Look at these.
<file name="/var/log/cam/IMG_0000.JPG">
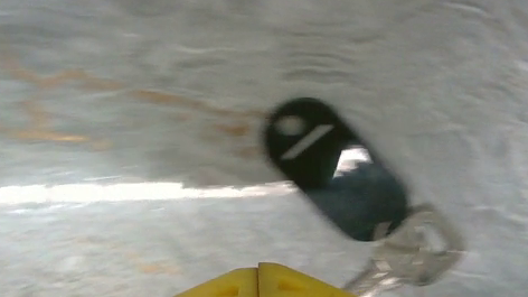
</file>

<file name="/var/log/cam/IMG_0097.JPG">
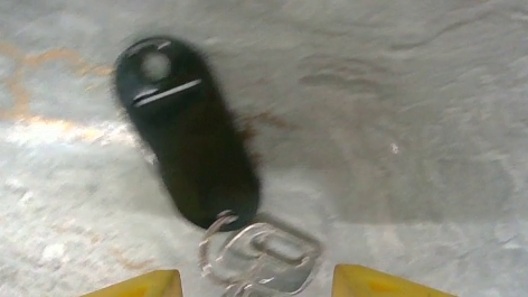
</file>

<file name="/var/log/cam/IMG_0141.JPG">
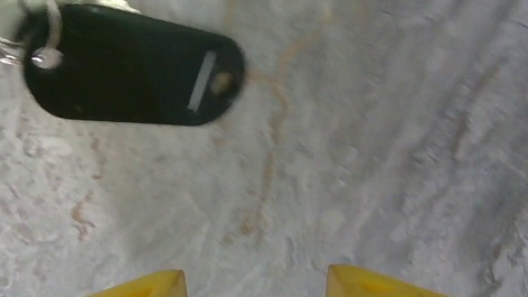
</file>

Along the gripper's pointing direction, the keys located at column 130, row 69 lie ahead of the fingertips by 0.6 inches.
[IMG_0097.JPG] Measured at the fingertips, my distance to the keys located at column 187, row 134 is 1.4 inches.
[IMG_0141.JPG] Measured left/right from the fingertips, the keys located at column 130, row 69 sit 1.0 inches to the left.
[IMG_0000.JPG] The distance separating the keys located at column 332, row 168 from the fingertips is 1.6 inches.
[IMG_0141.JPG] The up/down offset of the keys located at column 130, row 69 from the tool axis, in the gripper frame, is 1.7 inches up.
